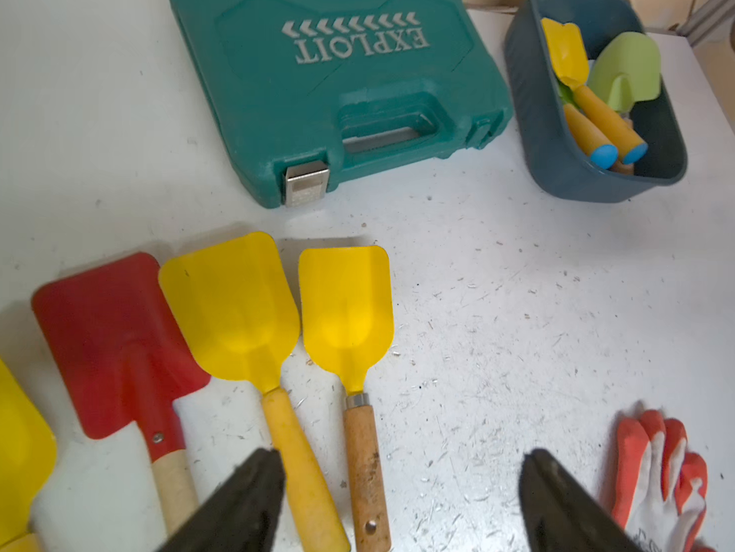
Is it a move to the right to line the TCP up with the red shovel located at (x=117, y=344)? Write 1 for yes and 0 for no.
0
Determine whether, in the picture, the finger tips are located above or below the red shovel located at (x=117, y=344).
In the picture, the finger tips are below the red shovel located at (x=117, y=344).
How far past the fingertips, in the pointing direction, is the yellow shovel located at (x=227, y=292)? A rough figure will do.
The yellow shovel located at (x=227, y=292): 14 cm.
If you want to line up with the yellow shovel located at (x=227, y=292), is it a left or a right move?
The answer is left.
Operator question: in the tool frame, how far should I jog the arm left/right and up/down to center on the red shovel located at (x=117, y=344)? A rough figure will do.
It's 18 cm to the left and 4 cm down in the gripper's frame.
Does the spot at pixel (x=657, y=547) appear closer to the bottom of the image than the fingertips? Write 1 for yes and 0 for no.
1.
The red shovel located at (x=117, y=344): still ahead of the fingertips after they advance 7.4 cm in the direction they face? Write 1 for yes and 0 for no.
1
